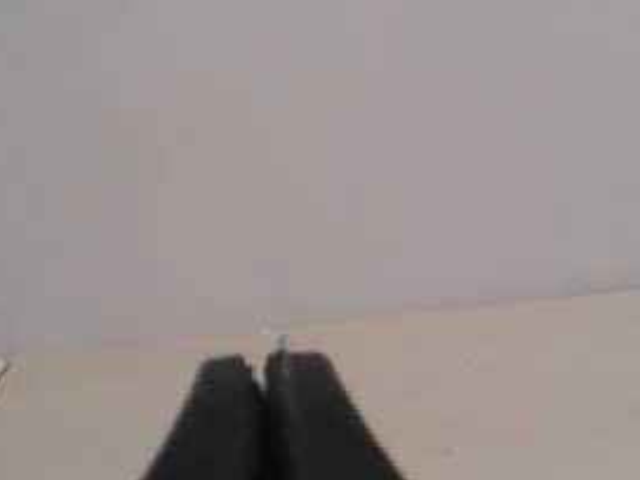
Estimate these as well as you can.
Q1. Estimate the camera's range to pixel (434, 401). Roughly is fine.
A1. 636 millimeters

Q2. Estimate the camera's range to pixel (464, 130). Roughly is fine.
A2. 662 millimeters

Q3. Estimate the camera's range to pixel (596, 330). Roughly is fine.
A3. 673 millimeters

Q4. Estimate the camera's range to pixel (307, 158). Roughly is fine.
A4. 679 millimeters

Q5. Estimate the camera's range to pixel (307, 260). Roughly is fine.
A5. 712 millimeters

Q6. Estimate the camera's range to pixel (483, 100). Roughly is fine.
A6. 653 millimeters

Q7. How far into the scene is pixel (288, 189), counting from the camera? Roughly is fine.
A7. 690 millimeters

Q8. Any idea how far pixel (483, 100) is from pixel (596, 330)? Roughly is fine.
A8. 145 millimeters

